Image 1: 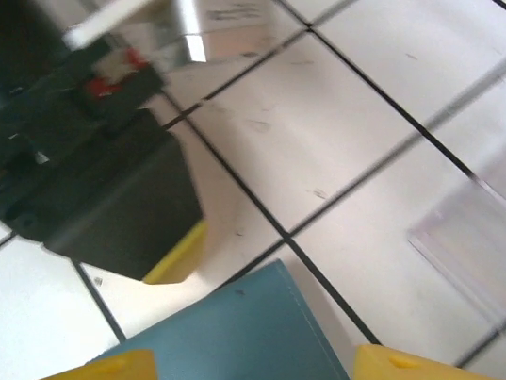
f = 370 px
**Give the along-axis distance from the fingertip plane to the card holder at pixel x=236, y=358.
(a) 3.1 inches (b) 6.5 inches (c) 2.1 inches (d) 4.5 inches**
(c) 2.1 inches

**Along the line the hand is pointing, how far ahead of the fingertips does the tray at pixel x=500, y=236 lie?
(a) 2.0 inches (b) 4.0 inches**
(b) 4.0 inches

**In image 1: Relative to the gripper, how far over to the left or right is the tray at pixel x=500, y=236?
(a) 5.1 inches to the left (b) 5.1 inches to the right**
(b) 5.1 inches to the right

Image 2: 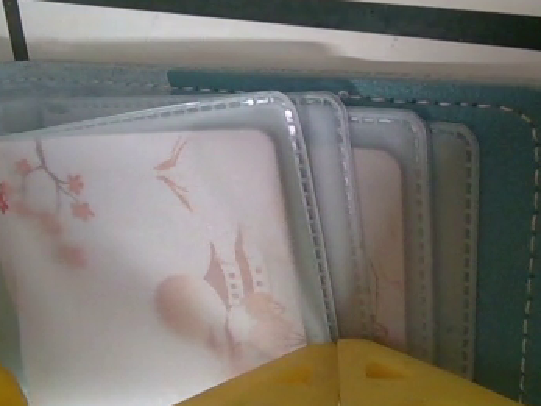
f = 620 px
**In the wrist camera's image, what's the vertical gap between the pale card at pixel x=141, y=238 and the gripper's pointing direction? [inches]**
0.7 inches up.

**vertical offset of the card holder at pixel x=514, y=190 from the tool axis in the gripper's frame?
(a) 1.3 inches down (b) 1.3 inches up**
(b) 1.3 inches up

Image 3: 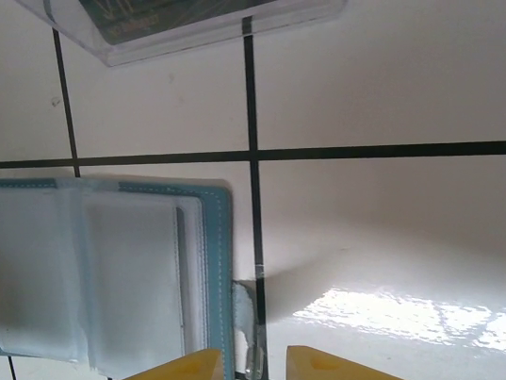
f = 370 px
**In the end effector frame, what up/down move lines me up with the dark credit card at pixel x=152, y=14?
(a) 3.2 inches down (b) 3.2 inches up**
(b) 3.2 inches up

